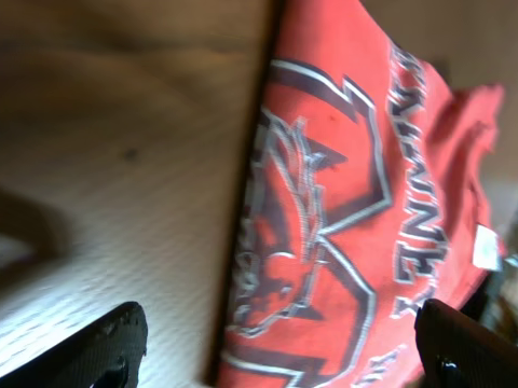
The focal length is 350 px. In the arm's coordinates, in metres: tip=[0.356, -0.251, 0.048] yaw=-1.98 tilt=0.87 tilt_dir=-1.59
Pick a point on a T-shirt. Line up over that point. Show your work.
T-shirt: at (367, 206)
Where the gripper would land: (163, 263)
Offset right in the picture: about 0.086 m
Offset up in the picture: about 0.015 m
Picture right, in the arm's axes = (cos(yaw), sin(yaw)) = (cos(-1.98), sin(-1.98)) = (-0.398, -0.917)
Picture up, in the arm's axes = (-sin(yaw), cos(yaw)) = (0.917, -0.398)
Move = offset right * picture right + offset up * picture up = 0.086 * (-0.398, -0.917) + 0.015 * (0.917, -0.398) = (-0.020, -0.085) m
Target = tip + move = (0.356, -0.251) + (-0.020, -0.085) = (0.336, -0.336) m
Length of the move = sqrt((-0.020)^2 + (-0.085)^2) = 0.087 m
Already lined up (within 0.02 m)? 0.087 >= 0.02, so no
